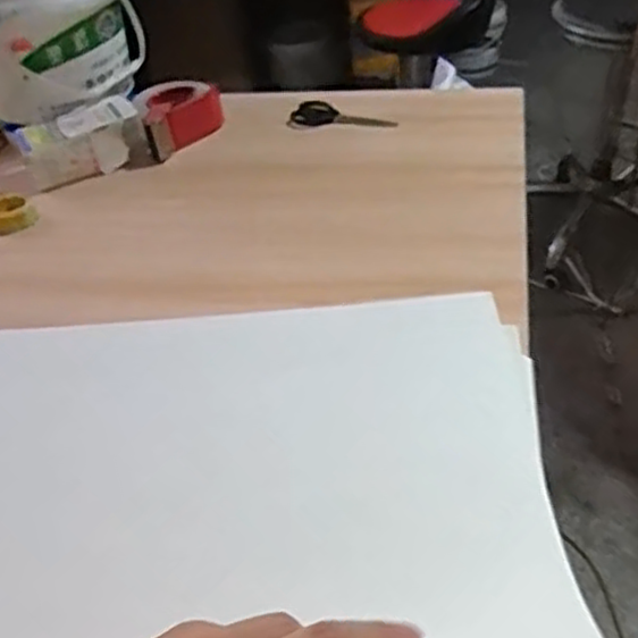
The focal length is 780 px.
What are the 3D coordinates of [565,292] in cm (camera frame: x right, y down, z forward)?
(66.8, -6.3, 215.9)

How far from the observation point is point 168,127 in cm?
119.2

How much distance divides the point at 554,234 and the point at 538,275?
0.123 meters

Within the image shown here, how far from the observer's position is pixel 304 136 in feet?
3.964

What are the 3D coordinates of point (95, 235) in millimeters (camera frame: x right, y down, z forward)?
(-287, -102, 1024)

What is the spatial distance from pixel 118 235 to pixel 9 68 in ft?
1.035

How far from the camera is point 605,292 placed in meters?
2.194

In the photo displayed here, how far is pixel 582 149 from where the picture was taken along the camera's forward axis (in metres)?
2.756

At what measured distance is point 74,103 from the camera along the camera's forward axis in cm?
119.7

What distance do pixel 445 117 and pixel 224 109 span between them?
34.5cm

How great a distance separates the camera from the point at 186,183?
1112mm

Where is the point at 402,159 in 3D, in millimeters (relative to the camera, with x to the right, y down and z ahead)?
(114, -212, 1119)

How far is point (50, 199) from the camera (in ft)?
3.649

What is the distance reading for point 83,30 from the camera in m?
1.169

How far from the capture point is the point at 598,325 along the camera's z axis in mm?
2038
